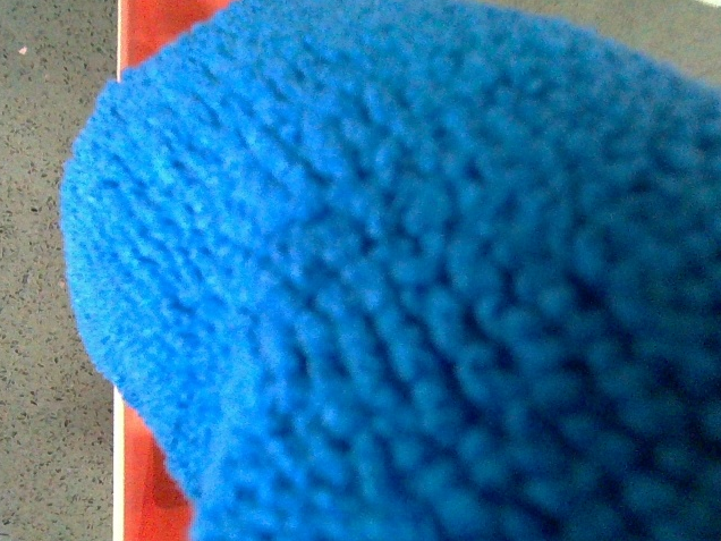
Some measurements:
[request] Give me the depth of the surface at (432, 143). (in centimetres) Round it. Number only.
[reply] 5
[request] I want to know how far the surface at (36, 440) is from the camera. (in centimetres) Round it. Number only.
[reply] 26
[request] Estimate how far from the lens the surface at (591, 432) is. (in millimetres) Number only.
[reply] 42
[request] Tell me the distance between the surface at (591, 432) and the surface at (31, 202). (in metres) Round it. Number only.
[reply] 0.31
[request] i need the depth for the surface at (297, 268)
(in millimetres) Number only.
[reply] 54
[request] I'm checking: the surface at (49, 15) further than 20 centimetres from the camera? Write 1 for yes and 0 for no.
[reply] 1
